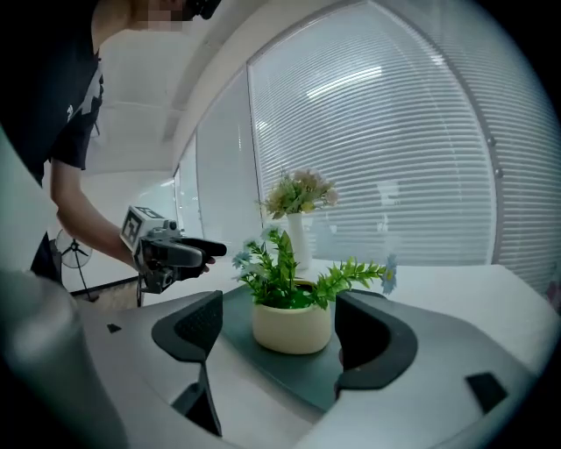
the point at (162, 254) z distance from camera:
158 millimeters.
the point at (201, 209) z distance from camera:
1383 millimeters.
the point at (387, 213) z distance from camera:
385 millimeters.
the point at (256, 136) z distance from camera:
710 millimeters.
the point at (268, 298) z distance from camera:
155 millimeters.
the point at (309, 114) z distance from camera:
485 millimeters.
